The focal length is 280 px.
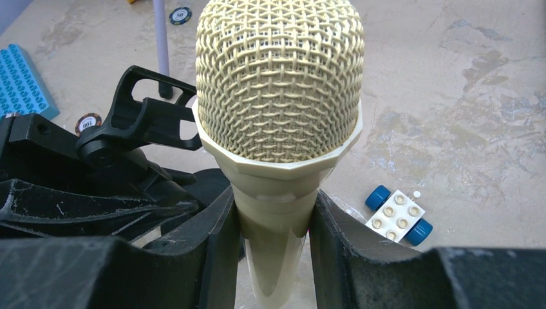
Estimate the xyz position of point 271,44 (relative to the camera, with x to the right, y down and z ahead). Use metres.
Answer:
(-0.002, -0.025, 0.062)

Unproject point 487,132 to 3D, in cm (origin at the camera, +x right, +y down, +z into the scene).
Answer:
(23.1, -2.9, 30.4)

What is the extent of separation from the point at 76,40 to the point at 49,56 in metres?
0.055

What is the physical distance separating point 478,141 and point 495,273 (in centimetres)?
33.6

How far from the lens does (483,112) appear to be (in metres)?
0.314

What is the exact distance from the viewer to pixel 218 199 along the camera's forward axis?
12.0 cm

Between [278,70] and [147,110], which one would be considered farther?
[147,110]

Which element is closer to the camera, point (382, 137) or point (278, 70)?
point (278, 70)

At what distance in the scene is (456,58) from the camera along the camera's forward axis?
1.141 ft

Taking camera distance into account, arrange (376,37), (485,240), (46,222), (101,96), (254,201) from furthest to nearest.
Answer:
(101,96) → (376,37) → (485,240) → (46,222) → (254,201)

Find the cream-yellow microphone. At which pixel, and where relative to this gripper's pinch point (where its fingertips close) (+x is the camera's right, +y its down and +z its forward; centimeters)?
(277, 84), offset (0.2, -4.3, -8.4)

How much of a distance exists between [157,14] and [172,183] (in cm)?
24.6

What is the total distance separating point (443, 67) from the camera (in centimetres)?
34.6

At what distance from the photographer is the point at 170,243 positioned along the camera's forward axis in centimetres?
7.5

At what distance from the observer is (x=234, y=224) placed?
0.110 metres

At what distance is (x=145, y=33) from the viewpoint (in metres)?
0.466

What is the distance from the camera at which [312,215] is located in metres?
0.126

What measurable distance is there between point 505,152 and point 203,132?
0.337m
